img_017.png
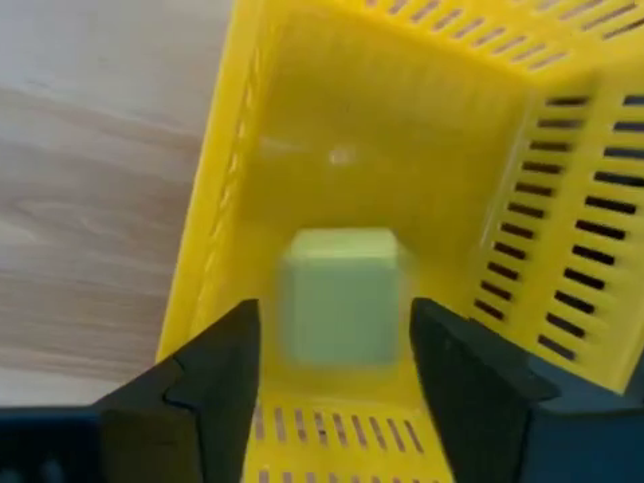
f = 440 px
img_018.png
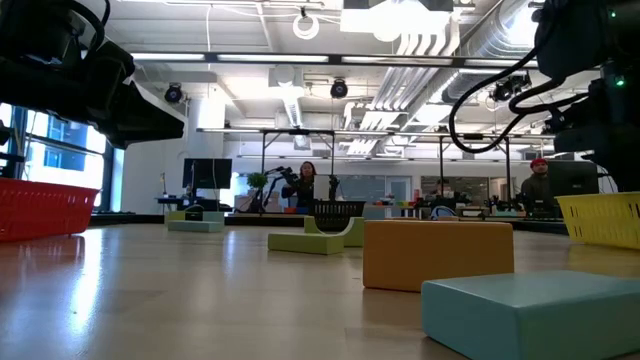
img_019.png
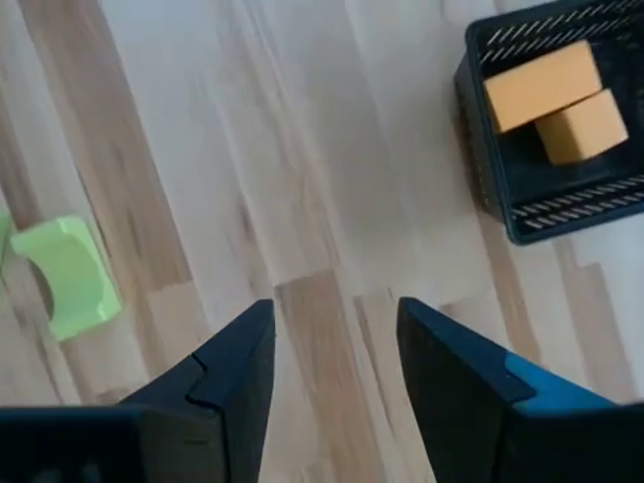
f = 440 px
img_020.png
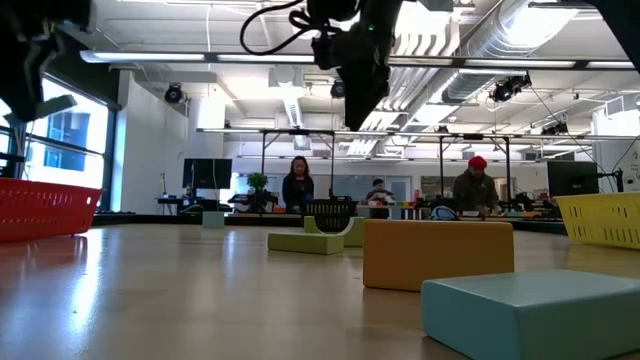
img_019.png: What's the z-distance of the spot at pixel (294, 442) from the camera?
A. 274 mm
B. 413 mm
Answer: A
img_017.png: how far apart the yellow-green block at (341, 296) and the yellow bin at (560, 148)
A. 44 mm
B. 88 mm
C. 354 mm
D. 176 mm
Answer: B
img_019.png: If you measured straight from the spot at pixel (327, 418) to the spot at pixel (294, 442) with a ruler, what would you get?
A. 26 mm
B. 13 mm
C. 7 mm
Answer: A
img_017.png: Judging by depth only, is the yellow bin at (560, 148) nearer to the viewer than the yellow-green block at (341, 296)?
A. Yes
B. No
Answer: B
